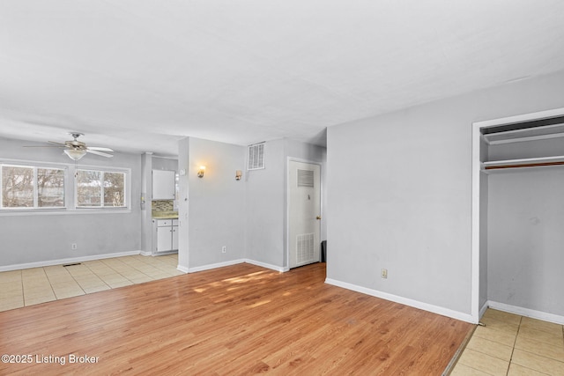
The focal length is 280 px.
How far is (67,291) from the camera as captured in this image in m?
4.17

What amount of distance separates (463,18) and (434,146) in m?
1.79

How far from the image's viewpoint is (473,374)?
7.28 feet

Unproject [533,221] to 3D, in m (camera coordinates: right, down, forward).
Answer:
(2.81, 0.37, 3.18)

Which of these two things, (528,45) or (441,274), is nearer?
(528,45)

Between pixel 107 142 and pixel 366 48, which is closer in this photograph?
pixel 366 48

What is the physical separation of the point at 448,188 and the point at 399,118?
1.08 metres

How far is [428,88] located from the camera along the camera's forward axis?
9.86 ft

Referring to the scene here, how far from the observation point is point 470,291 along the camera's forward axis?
311cm

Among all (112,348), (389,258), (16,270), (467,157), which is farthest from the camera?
(16,270)

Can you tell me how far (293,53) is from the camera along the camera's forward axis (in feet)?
7.46

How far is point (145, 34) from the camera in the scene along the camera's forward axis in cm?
199

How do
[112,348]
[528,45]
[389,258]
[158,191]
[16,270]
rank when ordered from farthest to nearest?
[158,191], [16,270], [389,258], [112,348], [528,45]

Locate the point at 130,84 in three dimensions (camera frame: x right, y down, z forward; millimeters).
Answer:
(-1521, -1047, 2859)

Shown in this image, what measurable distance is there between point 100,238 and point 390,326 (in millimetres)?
6315

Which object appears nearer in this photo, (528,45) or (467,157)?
(528,45)

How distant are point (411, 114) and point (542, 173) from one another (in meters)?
1.54

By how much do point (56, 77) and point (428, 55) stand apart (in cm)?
336

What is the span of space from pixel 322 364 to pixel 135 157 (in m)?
6.58

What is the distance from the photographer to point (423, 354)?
2.51m

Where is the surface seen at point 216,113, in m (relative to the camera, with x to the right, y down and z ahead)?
(-0.88, -1.01, 3.81)

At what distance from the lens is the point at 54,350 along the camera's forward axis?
2594 mm

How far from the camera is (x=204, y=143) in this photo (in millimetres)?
5441
